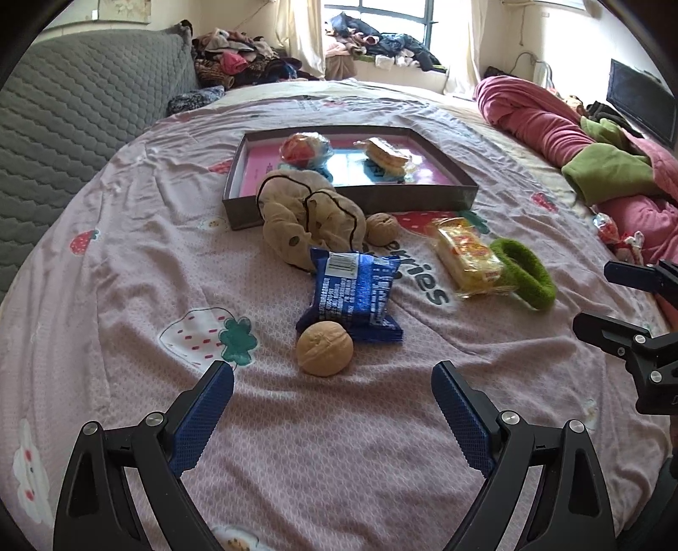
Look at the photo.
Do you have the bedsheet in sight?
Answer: yes
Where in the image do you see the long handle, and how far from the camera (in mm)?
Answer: long handle not visible
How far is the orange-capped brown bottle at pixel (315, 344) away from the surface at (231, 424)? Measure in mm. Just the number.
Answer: not in frame
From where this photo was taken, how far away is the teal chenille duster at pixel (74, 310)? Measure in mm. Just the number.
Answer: not found
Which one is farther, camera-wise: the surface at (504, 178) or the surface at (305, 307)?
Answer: surface at (504, 178)
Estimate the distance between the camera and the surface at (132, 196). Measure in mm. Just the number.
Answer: 306
